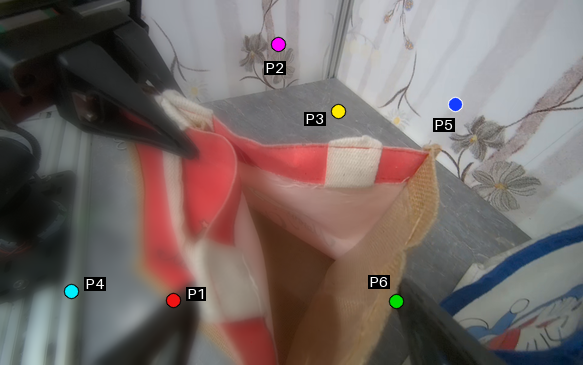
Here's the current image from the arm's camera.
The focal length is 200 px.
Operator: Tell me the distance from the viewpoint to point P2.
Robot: 625mm
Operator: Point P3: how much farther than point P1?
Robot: 536mm
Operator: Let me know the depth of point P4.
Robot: 272mm
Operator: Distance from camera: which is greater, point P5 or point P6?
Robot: point P5
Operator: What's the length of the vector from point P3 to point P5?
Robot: 284mm
